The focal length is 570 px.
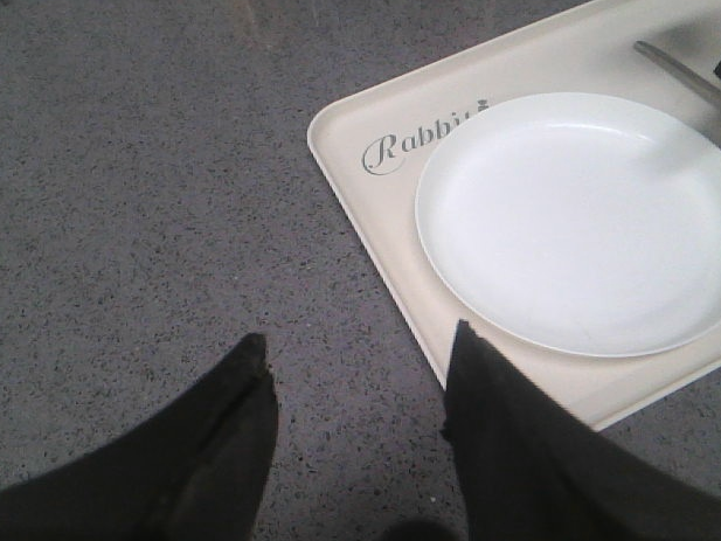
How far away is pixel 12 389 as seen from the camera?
0.323 m

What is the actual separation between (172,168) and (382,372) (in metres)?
0.213

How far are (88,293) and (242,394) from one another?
11.61 inches

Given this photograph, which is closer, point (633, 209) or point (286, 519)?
point (286, 519)

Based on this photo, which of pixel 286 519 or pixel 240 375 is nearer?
pixel 240 375

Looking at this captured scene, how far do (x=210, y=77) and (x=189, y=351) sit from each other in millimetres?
235

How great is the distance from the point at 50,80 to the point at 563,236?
1.377 feet

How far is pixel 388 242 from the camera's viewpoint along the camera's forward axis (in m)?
0.346

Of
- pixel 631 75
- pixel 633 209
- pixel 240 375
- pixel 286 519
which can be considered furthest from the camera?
pixel 631 75

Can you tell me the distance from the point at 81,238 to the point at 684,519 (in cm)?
38.2

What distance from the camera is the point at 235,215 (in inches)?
14.64

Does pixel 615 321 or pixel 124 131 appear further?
pixel 124 131

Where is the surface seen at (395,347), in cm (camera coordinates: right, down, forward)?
(1.9, 4.2, 31.1)

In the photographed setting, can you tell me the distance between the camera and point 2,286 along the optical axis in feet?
1.185

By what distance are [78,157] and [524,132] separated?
1.032 ft

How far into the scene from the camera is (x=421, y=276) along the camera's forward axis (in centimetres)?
33.1

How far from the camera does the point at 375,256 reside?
13.04 inches

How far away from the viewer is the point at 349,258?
0.345 metres

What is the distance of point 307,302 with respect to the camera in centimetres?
33.2

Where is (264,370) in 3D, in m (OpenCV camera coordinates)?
(-0.018, 0.019, 0.109)

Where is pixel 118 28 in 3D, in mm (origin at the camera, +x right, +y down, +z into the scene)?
(-213, -213, 500)

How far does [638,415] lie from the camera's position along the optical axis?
0.914 feet

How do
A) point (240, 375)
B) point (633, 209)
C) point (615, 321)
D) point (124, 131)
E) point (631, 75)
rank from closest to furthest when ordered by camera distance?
1. point (240, 375)
2. point (615, 321)
3. point (633, 209)
4. point (631, 75)
5. point (124, 131)
